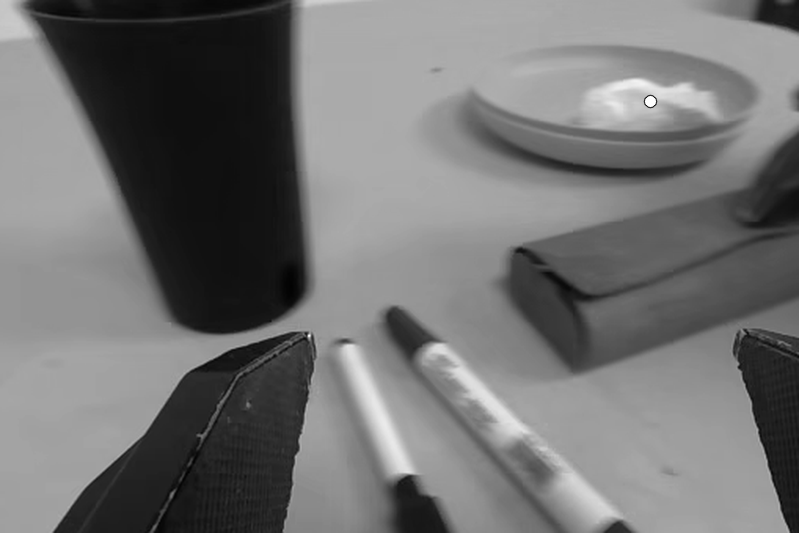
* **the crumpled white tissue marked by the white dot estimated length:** 7.8 cm
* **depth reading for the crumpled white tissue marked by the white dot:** 36.0 cm
